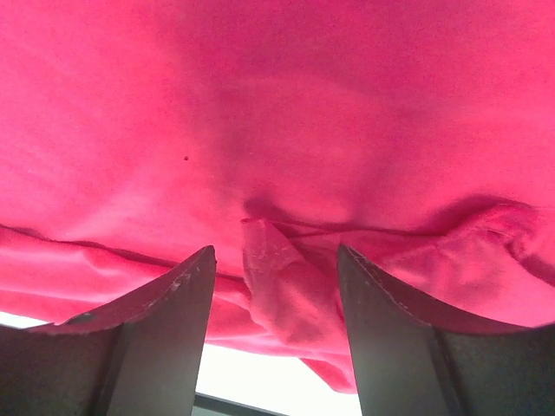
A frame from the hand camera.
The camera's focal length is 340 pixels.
(1) What is the true 3D distance from the magenta cloth at pixel (277, 287) to the spot at pixel (388, 395)? Tell me briefly.
Solution: Somewhere around 3.2 inches.
(2) Please identify which of the spot at pixel (234, 126) and the magenta cloth at pixel (277, 287) is nearest the camera. Answer in a sentence.
Solution: The nearer one is the spot at pixel (234, 126).
(3) Please report the distance between the lens and the spot at pixel (388, 395). Tell me briefly.
Solution: 3.2 inches or so.
(4) Could you work out the distance between the spot at pixel (360, 314) and the spot at pixel (234, 126)? Tell me briefly.
Solution: About 3.1 inches.
(5) Need the farther of the spot at pixel (22, 269) and the spot at pixel (270, 101) from the camera. Answer in a sentence.
Solution: The farther one is the spot at pixel (22, 269).
